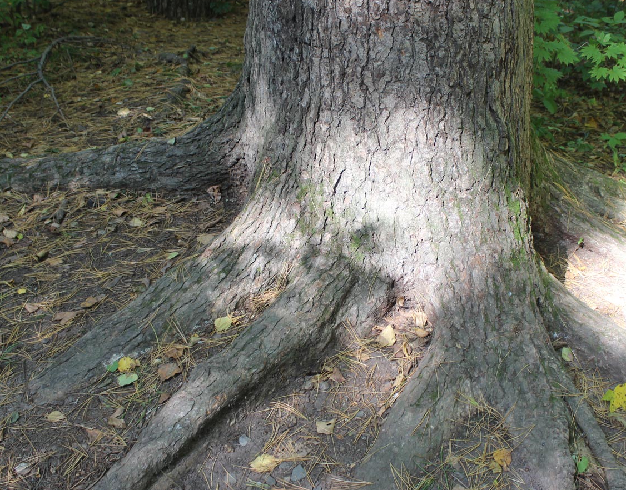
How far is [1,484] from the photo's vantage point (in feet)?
6.43

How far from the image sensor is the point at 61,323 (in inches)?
102

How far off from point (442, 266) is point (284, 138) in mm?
913

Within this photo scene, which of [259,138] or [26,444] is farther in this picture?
[259,138]

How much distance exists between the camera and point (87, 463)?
2.04 m

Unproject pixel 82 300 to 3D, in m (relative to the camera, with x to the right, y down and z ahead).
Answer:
(-1.13, 0.27, 2.72)

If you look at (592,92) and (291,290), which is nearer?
(291,290)

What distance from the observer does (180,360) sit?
7.69 feet

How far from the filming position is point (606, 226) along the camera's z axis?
318 centimetres

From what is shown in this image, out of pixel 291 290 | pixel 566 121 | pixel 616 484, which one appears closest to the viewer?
pixel 616 484

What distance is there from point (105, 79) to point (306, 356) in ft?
11.4

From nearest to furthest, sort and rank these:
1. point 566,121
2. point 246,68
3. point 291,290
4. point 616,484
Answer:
point 616,484
point 291,290
point 246,68
point 566,121

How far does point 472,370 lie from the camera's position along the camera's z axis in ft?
7.39

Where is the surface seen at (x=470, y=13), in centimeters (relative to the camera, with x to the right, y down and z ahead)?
(61, -90, 223)

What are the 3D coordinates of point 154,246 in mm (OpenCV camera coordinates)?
(-864, 8, 3025)

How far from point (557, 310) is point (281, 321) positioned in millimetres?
1219

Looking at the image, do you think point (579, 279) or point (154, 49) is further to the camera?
point (154, 49)

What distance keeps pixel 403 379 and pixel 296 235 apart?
784mm

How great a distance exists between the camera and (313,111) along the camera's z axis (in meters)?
2.46

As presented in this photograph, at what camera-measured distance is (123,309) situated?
8.36 feet

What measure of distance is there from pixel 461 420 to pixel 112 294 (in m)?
1.72

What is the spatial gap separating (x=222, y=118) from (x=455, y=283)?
162cm

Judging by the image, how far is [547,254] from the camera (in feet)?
10.2
